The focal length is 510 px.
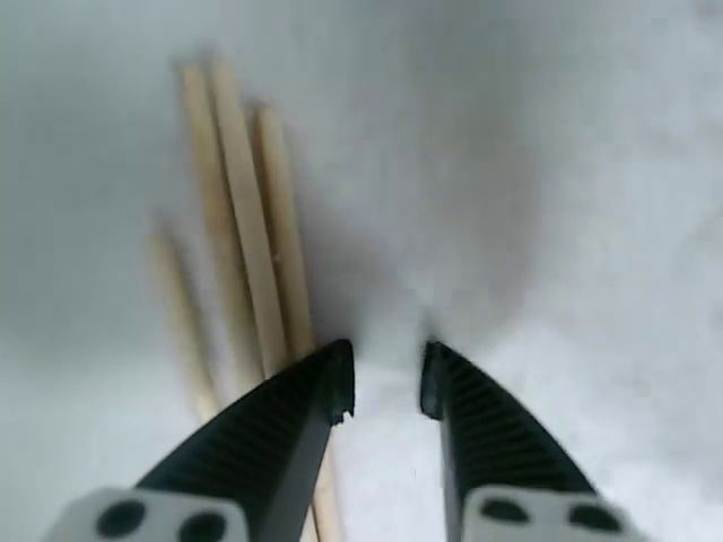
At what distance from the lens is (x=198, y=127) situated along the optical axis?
0.364 feet

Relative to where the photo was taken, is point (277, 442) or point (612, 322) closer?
point (277, 442)

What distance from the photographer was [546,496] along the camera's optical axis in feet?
0.255

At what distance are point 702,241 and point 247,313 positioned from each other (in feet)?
0.373

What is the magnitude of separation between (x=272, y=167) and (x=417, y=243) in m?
0.038

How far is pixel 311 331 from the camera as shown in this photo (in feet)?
0.418

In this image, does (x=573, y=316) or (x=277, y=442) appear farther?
(x=573, y=316)

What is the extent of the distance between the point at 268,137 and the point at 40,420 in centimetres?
9.4

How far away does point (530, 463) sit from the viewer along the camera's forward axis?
87mm

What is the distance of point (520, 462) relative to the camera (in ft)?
0.287

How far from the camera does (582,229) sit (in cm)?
12.4

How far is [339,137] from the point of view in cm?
11.4

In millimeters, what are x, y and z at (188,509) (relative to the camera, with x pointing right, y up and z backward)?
(-27, -35, -75)

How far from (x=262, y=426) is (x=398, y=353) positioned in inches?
1.75

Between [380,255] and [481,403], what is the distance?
0.042 meters

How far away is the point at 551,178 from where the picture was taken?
12.0cm

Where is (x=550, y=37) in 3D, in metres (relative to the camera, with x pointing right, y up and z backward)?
(0.039, 0.050, -0.110)

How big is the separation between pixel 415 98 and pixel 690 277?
3.28 inches

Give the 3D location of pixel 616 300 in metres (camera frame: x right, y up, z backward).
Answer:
(0.062, -0.008, -0.130)

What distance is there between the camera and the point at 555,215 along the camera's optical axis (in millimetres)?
122
